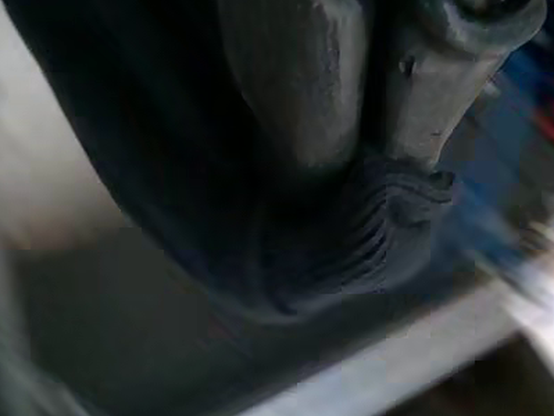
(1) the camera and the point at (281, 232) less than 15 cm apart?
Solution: Yes.
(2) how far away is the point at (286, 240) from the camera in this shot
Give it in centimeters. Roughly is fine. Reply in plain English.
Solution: Maybe 8 cm.
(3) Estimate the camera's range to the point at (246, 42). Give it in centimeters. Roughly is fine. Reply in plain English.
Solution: Approximately 6 cm.
